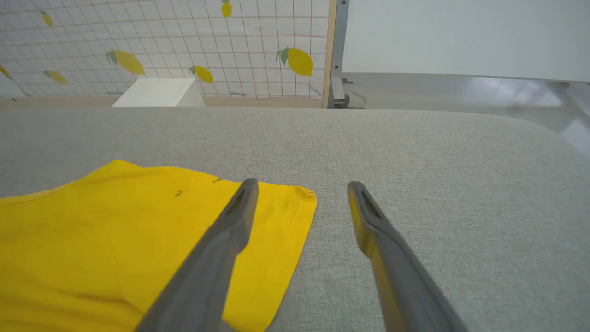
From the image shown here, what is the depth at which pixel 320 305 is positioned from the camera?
0.149m

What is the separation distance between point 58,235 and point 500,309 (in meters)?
0.336

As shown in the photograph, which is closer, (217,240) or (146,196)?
(217,240)

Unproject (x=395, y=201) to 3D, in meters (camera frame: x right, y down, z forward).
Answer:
(0.088, 0.031, 0.201)

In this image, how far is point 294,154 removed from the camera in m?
0.244

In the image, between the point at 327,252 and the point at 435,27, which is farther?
the point at 435,27

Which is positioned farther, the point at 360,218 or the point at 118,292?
the point at 118,292

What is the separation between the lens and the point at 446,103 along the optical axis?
34.11 inches

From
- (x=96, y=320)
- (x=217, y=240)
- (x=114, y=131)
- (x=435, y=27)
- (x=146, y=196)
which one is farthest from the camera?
(x=435, y=27)

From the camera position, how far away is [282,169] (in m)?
0.228

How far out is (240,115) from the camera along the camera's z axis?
30.5 cm

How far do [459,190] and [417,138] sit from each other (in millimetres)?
76

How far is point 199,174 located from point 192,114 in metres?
0.136

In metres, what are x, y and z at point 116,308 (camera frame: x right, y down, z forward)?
(-0.122, 0.096, 0.148)

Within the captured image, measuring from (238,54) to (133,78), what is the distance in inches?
16.12

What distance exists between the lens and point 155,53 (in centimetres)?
71.8

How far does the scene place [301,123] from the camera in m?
0.288

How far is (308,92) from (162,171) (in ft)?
2.141

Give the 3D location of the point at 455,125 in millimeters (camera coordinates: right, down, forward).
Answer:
(201, -52, 286)

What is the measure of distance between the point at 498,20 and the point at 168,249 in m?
1.090

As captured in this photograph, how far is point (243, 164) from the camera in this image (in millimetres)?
233

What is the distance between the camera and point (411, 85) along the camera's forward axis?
91.6cm

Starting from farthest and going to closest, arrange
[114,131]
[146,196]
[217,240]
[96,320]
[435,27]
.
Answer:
[435,27]
[114,131]
[146,196]
[96,320]
[217,240]
